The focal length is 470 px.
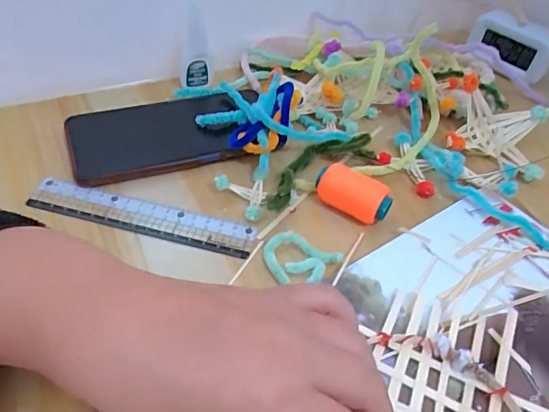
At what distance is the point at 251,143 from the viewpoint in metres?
0.357

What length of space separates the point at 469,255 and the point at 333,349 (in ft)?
0.547

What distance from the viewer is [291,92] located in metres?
0.387

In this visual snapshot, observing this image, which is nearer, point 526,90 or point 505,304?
point 505,304

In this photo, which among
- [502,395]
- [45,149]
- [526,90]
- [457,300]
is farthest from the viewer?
[526,90]

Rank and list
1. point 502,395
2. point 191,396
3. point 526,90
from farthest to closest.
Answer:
point 526,90 > point 502,395 > point 191,396

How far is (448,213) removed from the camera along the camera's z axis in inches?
13.81

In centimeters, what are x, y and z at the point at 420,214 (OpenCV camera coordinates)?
(11.3, 0.7, 36.3)

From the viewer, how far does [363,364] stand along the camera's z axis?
0.205 meters

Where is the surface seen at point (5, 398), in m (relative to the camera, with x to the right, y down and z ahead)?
(-0.133, 0.095, 0.231)

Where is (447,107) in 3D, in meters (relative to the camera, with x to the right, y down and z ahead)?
(0.161, -0.092, 0.435)

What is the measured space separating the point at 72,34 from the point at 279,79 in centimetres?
20.7

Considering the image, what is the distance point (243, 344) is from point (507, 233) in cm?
24.3

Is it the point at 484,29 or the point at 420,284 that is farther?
the point at 484,29

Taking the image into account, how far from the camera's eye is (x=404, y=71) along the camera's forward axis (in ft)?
1.505

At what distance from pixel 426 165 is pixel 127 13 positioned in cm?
29.9

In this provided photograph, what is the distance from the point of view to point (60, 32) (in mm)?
442

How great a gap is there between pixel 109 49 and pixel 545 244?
43.2cm

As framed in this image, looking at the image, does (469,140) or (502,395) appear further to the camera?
(469,140)

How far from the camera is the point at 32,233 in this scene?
0.223 meters

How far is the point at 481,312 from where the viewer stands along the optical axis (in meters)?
0.293

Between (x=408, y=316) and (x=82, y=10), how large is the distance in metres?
0.368

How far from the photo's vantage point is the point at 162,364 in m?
0.185
